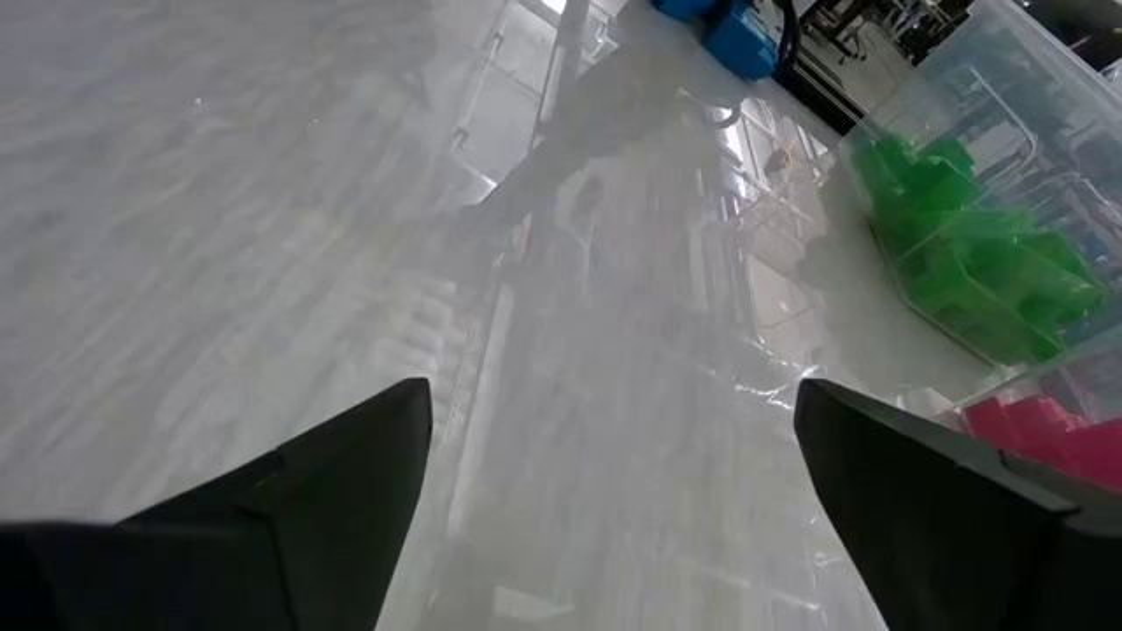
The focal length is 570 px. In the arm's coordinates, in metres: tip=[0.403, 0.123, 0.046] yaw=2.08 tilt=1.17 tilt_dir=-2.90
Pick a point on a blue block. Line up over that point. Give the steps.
Blue block: pixel (738, 42)
Spot straight below the gripper: (494, 505)
Offset right in the picture ≈ 0.161 m
Offset up in the picture ≈ 0.401 m
Picture right, in the arm's axes = (cos(yaw), sin(yaw)) = (cos(2.08), sin(2.08)) = (-0.487, 0.873)
Picture up, in the arm's axes = (-sin(yaw), cos(yaw)) = (-0.873, -0.487)
Move = offset right × picture right + offset up × picture up = 0.161 × (-0.487, 0.873) + 0.401 × (-0.873, -0.487) = (-0.428, -0.055) m
Target = tip + move = (0.403, 0.123) + (-0.428, -0.055) = (-0.025, 0.068) m
Distance to move = √((-0.428)² + (-0.055)²) = 0.432 m
Lined up before moving (within 0.02 m)? 0.432 ≥ 0.02, so no
